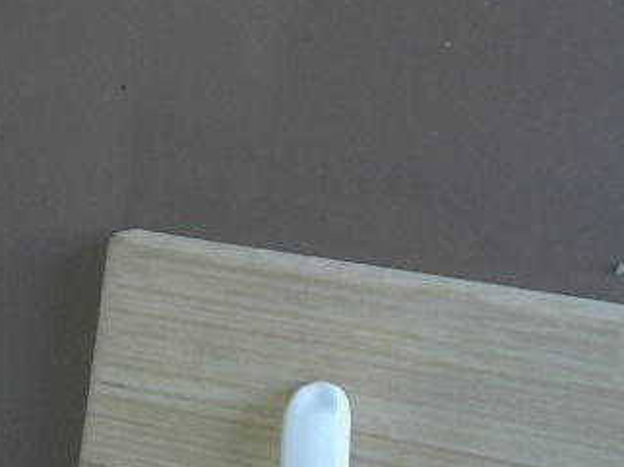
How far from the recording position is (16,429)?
270 millimetres

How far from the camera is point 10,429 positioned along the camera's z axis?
0.886ft

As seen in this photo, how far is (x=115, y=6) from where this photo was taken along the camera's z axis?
0.841ft

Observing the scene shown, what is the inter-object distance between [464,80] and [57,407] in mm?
151

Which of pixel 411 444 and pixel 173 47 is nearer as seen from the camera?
pixel 411 444

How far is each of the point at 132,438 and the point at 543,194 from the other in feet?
0.42

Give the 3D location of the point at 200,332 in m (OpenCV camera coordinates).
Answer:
(-0.030, 0.026, 0.240)

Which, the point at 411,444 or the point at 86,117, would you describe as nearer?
the point at 411,444

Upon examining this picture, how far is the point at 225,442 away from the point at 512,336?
0.261ft

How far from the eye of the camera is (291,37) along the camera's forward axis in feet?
0.81

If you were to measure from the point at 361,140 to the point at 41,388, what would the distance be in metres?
0.12

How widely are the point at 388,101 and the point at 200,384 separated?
9.2cm

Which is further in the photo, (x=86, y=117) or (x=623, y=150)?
(x=86, y=117)

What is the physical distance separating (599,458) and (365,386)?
0.06 metres

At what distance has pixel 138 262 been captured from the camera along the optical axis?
241 mm

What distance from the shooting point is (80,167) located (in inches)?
10.28

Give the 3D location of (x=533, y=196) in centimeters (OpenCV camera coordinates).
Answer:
(5.9, -1.0, 24.0)

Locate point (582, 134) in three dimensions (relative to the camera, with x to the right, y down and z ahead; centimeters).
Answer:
(7.1, -2.6, 23.7)

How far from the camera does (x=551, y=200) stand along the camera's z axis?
23.9 cm

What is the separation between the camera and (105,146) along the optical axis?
260mm

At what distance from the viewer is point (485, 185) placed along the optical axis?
242mm
